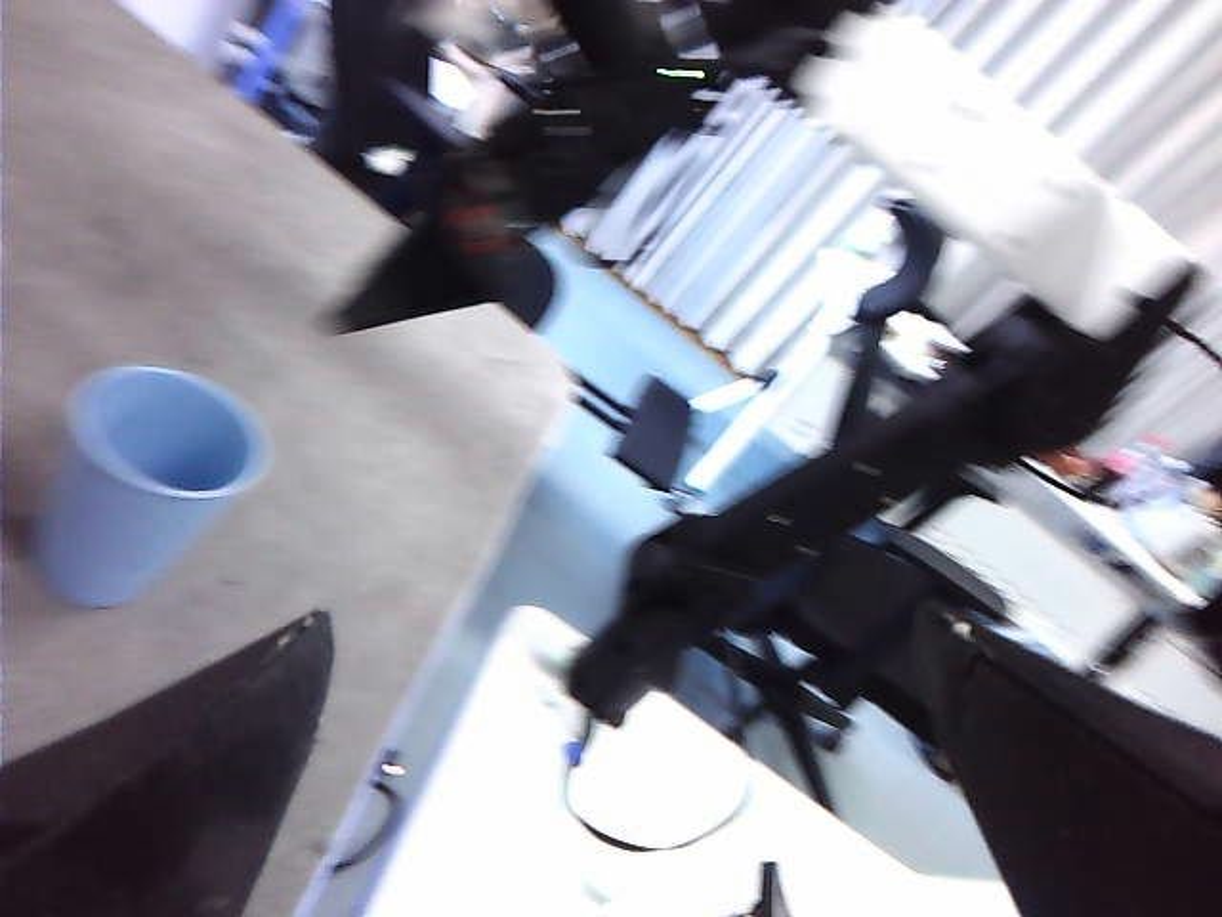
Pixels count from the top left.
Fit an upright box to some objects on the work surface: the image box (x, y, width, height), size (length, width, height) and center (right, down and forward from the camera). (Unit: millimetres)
blue plastic cup: [34, 367, 235, 241], [83, 78, 108], [-241, 22, 444] mm

